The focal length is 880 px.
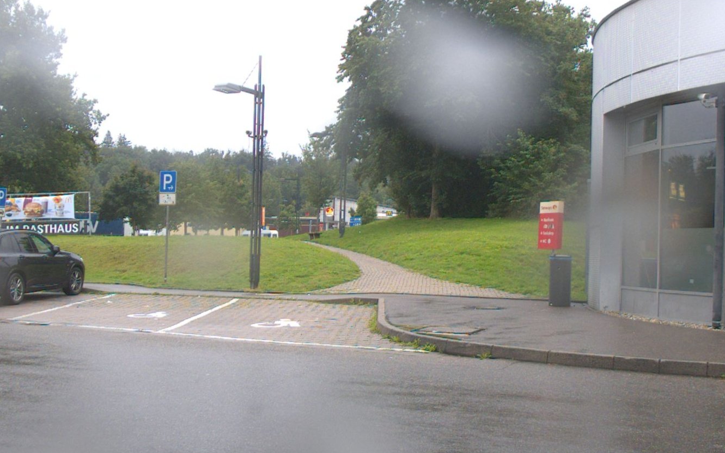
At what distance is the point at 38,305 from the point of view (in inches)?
786

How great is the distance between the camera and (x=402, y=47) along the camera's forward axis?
140 feet

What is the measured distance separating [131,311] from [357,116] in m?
27.5

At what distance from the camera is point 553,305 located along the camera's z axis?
17374 mm

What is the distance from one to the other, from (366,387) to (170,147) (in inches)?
688

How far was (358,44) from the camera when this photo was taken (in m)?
41.6

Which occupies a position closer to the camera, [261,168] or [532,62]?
[261,168]

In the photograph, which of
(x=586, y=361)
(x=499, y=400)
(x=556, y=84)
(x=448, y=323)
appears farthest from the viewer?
(x=556, y=84)

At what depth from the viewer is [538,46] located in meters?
42.5

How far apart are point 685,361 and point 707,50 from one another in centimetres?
610

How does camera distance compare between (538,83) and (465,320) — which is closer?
(465,320)

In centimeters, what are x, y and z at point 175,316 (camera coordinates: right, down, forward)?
(-367, 168, 1709)

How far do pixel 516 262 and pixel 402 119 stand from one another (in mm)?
18918

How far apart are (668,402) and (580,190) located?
34.0 metres

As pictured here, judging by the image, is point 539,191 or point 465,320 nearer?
point 465,320

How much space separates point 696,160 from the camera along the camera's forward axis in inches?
876

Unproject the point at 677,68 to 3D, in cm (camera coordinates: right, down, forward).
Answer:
(521, -249, 1476)

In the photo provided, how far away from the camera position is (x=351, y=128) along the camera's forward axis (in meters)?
45.7

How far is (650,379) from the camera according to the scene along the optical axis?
9713 millimetres

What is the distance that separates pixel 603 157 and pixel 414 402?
1037 cm

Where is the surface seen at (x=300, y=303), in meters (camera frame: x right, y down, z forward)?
(-1.36, 1.61, 19.18)

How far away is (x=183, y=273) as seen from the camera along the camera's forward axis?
27151 mm

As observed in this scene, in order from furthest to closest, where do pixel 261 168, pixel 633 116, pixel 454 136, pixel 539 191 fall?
pixel 454 136 > pixel 539 191 > pixel 261 168 > pixel 633 116
